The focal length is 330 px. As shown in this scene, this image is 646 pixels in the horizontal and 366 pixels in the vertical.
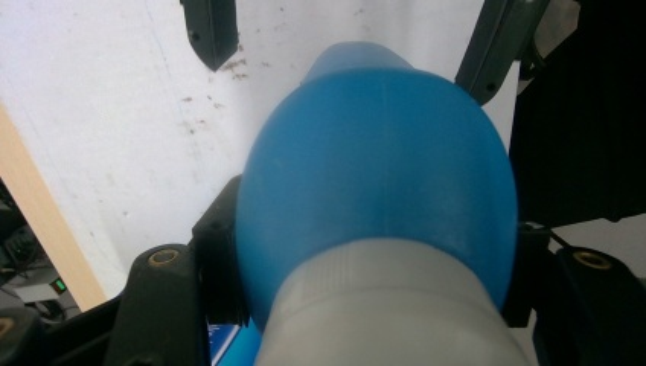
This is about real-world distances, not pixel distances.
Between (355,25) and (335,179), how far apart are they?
233 millimetres

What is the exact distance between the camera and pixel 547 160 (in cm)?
39.9

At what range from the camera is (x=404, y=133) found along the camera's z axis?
0.07 m

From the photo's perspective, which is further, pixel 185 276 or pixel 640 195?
pixel 640 195

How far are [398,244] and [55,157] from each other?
442 millimetres

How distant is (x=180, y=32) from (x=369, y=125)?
11.07 inches

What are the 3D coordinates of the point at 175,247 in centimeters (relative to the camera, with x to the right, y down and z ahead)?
(-3.3, 1.5, 7.5)

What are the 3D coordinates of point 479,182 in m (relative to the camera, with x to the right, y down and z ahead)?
(0.033, 0.000, 0.069)

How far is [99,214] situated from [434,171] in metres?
0.44

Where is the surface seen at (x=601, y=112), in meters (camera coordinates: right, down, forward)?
(0.308, -0.078, 0.361)

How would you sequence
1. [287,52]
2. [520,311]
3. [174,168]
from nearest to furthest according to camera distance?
[520,311] → [287,52] → [174,168]

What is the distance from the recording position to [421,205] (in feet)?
0.21

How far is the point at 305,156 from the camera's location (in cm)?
6.9

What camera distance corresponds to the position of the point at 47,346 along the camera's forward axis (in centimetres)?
6.0

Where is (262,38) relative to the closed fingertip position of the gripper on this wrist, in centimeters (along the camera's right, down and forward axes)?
(-6.0, -12.8, 16.5)

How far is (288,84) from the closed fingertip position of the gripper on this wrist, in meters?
0.20

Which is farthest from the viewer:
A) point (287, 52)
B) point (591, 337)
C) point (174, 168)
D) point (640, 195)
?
point (640, 195)

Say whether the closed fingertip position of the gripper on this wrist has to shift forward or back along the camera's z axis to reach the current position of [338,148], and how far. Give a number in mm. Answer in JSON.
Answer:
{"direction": "back", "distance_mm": 45}

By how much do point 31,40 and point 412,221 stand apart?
0.41 m

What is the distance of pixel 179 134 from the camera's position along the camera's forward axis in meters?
0.33

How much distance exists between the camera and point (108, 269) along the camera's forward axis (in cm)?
43.9

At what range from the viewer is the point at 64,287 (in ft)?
4.65

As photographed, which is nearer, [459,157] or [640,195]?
[459,157]

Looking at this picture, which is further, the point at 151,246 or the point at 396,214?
the point at 151,246

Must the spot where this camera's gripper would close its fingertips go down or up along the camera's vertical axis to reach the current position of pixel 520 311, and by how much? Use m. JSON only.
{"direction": "down", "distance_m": 0.026}

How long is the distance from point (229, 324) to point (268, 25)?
0.825ft

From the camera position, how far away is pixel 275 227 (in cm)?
6.9
